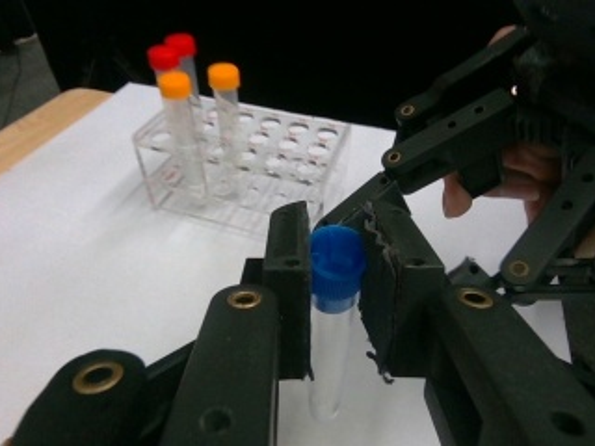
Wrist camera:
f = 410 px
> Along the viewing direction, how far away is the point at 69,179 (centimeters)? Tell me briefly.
Its depth is about 38.2cm.
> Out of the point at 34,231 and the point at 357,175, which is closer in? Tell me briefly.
Should be the point at 34,231.
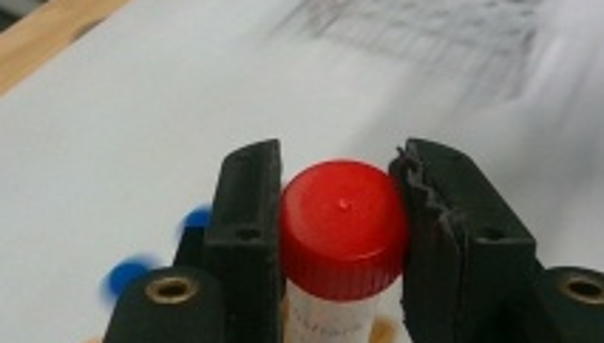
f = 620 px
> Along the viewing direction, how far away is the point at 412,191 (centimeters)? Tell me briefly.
Its depth is about 8.8cm.
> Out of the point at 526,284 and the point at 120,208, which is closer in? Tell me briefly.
Should be the point at 526,284.
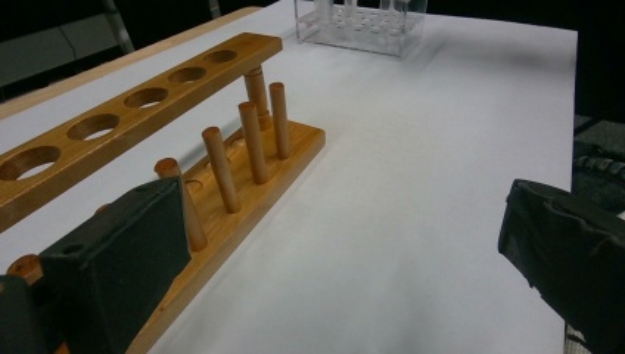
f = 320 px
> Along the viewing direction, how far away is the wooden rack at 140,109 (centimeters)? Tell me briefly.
Its depth is about 15.9cm.
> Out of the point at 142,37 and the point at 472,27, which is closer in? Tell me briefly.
Should be the point at 472,27.
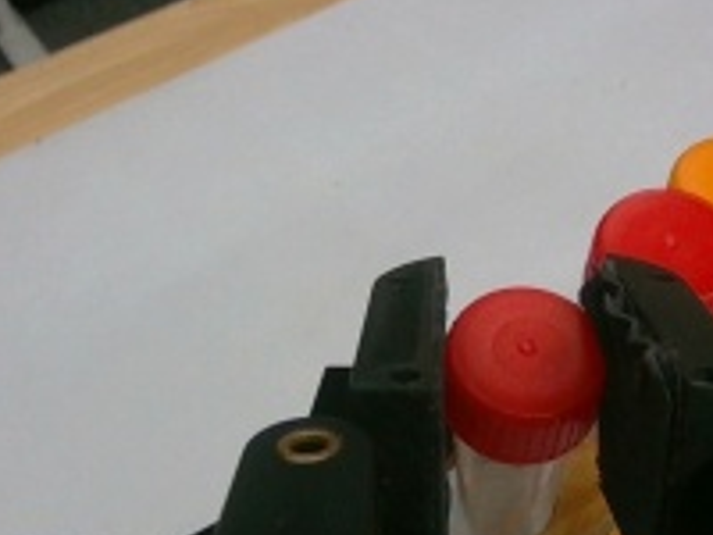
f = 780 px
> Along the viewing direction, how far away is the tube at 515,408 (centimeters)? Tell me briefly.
Its depth is about 8.1cm.
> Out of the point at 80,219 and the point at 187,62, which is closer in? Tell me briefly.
Should be the point at 80,219.
